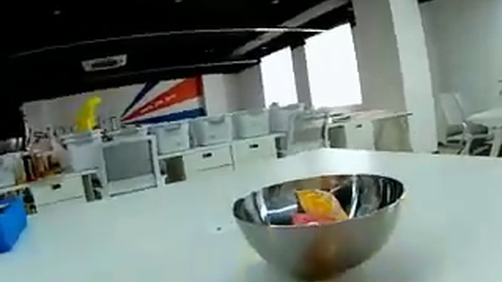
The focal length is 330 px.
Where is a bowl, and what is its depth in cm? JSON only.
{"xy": [321, 251], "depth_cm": 29.7}
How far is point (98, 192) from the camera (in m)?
2.109
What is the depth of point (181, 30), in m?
4.806
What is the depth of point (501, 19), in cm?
373.1
